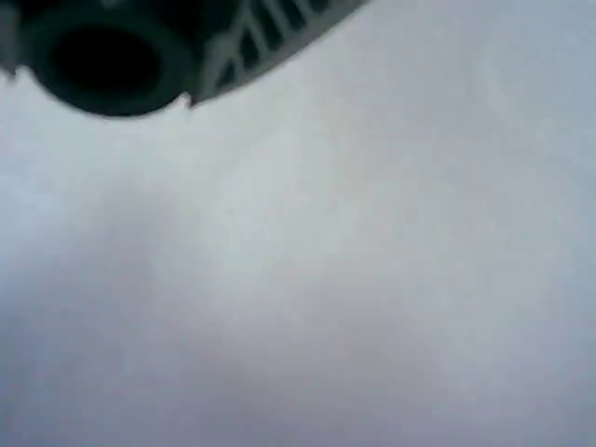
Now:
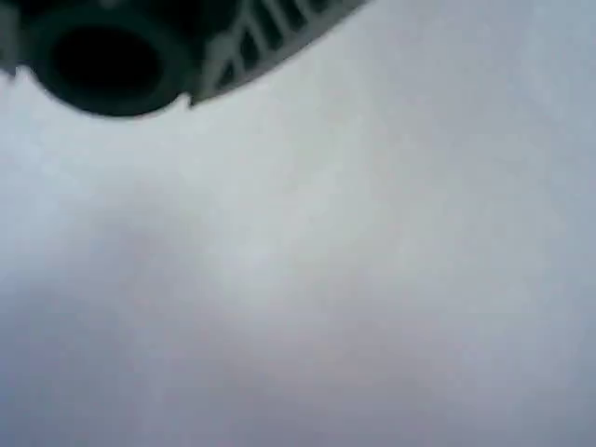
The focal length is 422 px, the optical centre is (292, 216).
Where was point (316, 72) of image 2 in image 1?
[354, 83]
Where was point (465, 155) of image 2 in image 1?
[491, 173]
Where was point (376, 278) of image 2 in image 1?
[393, 288]
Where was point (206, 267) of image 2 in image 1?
[225, 269]
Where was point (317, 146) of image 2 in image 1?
[347, 156]
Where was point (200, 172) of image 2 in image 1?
[229, 174]
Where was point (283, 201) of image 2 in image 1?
[309, 208]
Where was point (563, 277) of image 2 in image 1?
[574, 295]
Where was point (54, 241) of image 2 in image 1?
[73, 235]
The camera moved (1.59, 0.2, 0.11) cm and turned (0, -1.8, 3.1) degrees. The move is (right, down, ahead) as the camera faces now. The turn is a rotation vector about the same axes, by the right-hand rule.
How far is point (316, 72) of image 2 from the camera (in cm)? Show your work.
Same point in image 1: (354, 83)
Lens distortion: small
With the camera's turn undone = (354, 83) rotated by (0, 1.8, -3.1) degrees = (360, 79)
Disparity in x = 360 - 316 = 44 px
Pixels from centre = 360 - 292 = 68 px
Depth = (focal length × move right - pixels from centre × move ahead) / disparity = (422 × 1.59 - 68 × 0.11) / 44 = (670.98 - 7.48) / 44 = 663.5 / 44 = 15.1 cm
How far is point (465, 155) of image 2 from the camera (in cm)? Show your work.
Same point in image 1: (491, 173)
Lens distortion: small
With the camera's turn undone = (491, 173) rotated by (0, 1.8, -3.1) degrees = (505, 161)
Disparity in x = 505 - 465 = 40 px
Pixels from centre = 505 - 292 = 213 px
Depth = (focal length × move right - pixels from centre × move ahead) / disparity = (422 × 1.59 - 213 × 0.11) / 40 = (670.98 - 23.43) / 40 = 647.55 / 40 = 16.2 cm
